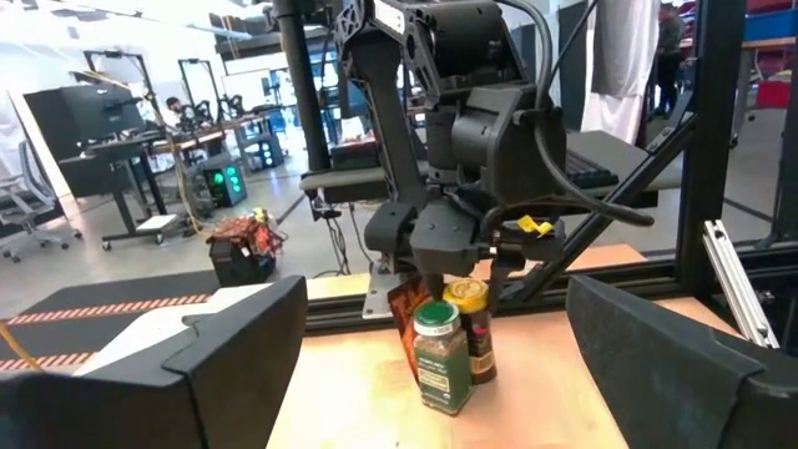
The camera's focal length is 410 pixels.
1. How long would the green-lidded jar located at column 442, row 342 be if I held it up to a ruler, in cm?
11 cm
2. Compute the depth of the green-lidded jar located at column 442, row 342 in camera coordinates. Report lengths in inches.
15 in
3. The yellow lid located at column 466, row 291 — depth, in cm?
41 cm
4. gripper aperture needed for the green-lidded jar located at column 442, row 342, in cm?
5 cm
